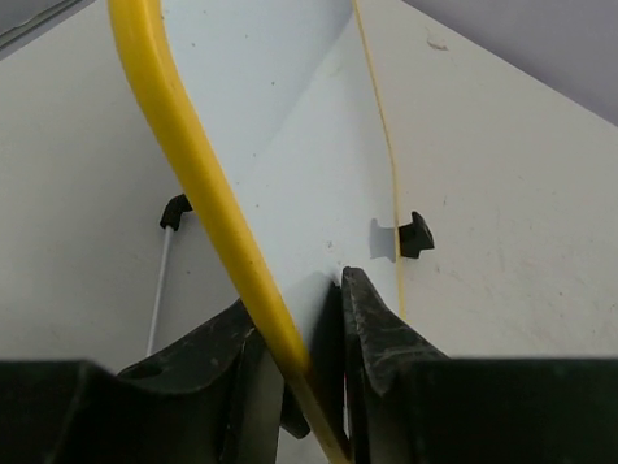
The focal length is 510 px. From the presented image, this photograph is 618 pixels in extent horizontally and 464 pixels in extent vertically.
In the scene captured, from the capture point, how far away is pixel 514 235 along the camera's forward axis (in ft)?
1.358

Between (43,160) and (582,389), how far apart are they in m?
0.325

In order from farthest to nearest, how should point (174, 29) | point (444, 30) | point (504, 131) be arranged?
point (444, 30)
point (504, 131)
point (174, 29)

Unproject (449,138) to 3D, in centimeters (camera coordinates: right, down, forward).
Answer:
(13.0, -8.6, 46.1)

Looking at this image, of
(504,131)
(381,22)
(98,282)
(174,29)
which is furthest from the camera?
(381,22)

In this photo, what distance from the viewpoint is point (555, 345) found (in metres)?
0.359

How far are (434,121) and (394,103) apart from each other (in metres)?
0.042

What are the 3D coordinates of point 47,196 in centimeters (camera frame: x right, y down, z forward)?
(-14.6, -2.0, 29.1)

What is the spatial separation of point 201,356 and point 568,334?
1.179 feet

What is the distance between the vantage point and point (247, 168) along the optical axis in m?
0.087

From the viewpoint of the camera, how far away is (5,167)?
29.3 cm

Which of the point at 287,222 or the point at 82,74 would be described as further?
the point at 82,74

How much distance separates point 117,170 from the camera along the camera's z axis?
317 millimetres

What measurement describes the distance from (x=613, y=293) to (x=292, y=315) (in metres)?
0.414

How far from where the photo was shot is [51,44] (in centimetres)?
35.9

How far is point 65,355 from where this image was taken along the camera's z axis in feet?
0.811

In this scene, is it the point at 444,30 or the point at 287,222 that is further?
the point at 444,30

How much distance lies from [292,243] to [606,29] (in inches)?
23.15

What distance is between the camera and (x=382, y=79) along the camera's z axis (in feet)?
1.565

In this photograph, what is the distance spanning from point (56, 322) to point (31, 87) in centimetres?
16.6

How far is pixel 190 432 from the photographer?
4.6 centimetres

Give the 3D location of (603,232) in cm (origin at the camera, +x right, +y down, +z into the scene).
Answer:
(27.6, 0.0, 46.2)

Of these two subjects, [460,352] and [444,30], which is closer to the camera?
[460,352]
